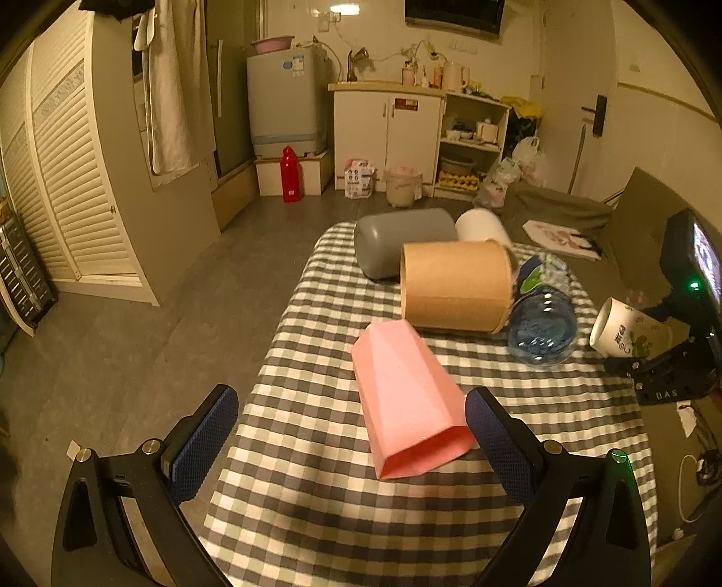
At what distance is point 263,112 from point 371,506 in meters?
2.008

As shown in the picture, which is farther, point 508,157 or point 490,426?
point 508,157

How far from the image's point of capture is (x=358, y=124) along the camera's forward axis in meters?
1.545

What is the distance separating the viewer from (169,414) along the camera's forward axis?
67.9cm

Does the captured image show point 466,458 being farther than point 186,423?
Yes

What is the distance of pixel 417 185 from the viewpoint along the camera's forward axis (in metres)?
1.571

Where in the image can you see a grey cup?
[401,241]

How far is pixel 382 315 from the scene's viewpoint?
0.268 m

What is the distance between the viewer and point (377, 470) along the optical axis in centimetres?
14.0

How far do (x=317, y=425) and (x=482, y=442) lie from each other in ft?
0.415

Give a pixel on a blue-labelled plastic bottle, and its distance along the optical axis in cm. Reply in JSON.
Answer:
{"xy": [541, 316], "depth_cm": 19.5}

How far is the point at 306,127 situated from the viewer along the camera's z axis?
1509 millimetres

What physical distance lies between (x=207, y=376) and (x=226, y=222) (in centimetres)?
109.8

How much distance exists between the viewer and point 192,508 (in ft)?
1.624

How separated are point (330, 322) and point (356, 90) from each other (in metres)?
1.806

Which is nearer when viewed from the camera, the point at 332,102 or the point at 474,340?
the point at 474,340

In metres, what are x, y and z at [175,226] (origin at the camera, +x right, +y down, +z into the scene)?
(-0.802, -0.379, 1.047)

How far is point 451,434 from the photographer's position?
0.151 metres

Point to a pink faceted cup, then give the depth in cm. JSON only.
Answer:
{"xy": [406, 398], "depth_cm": 14.0}

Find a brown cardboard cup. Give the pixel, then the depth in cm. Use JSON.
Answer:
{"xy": [456, 284], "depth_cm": 20.4}

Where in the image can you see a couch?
[586,216]

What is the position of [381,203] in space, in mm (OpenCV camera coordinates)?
(203, -694, 1730)

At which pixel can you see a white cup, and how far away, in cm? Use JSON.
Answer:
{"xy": [480, 225], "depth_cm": 28.4}
